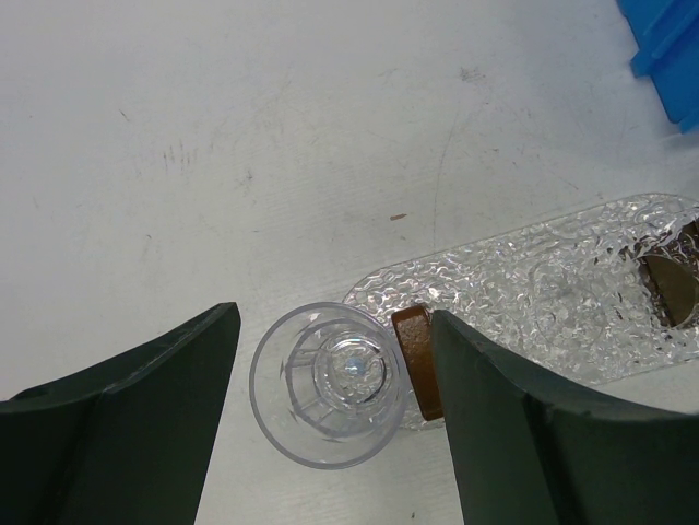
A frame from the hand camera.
Question: the camera and the point at 454,94 more than 80 centimeters apart?
Answer: no

Question: the camera and the point at 203,93 more than 20 centimeters apart?
Answer: yes

Question: the camera and the point at 415,328 more than 10 centimeters apart?
Answer: yes

Question: the camera and the point at 484,216 more than 60 centimeters apart?
Answer: no

Question: the camera and the point at 126,86 more than 70 centimeters apart?
Answer: no

Question: the camera and the point at 150,366 more than 5.2 centimeters apart?
Answer: yes

